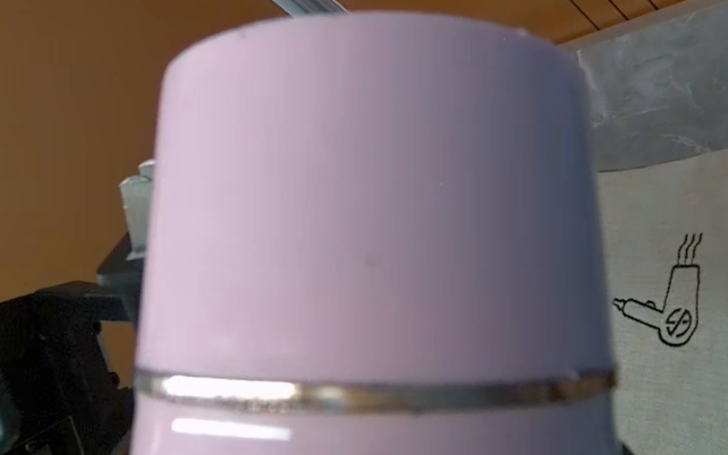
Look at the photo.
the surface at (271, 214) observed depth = 2.5 inches
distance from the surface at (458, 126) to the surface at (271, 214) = 0.9 inches
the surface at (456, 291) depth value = 2.5 inches
